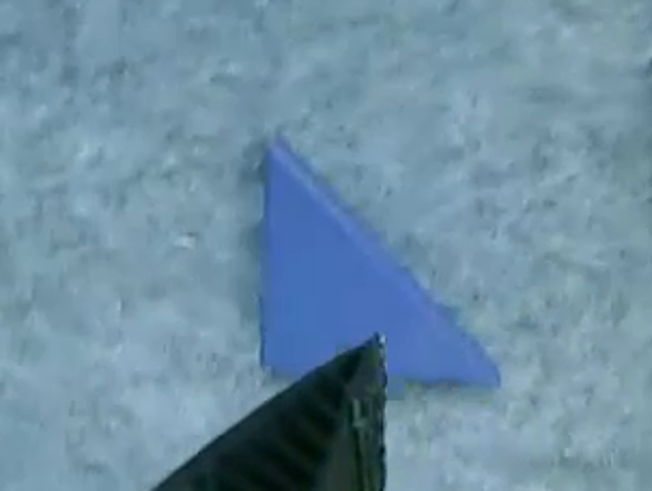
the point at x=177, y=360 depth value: 20.3 cm
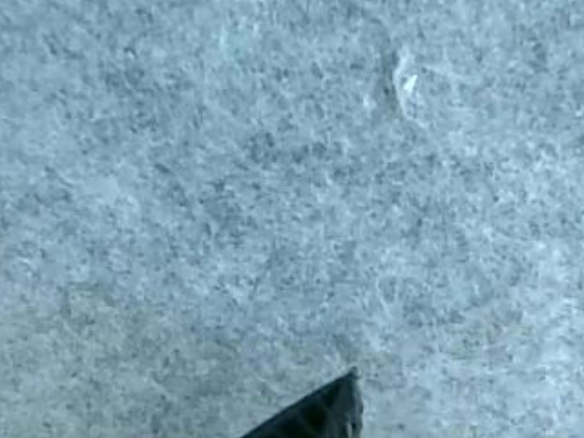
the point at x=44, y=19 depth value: 14.0 cm
